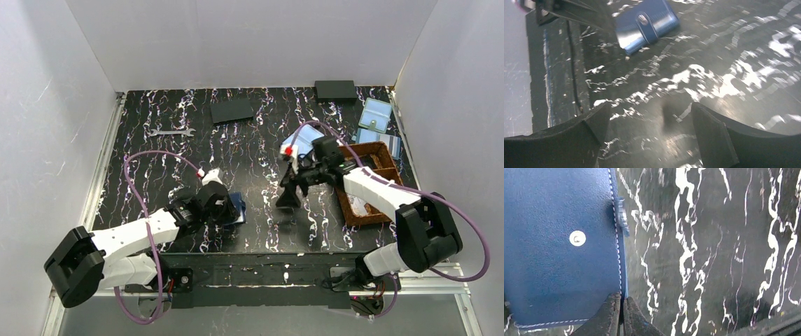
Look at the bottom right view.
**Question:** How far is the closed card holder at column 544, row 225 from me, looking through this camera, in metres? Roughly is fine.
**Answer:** Its depth is about 0.13 m.

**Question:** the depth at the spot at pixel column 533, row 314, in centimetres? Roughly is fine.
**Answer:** Looks like 15 cm.

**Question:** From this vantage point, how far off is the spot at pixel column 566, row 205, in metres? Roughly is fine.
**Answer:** Somewhere near 0.13 m.

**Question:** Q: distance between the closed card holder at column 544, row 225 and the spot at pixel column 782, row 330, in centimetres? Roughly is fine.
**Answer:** Looks like 38 cm.

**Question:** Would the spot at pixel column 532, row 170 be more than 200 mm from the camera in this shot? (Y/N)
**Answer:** N

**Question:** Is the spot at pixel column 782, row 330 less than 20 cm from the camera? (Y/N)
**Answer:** N

